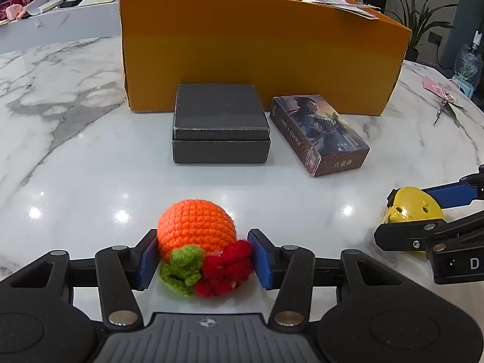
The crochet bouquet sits 11.9 cm from the camera.
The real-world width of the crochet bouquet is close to 4.1 cm.
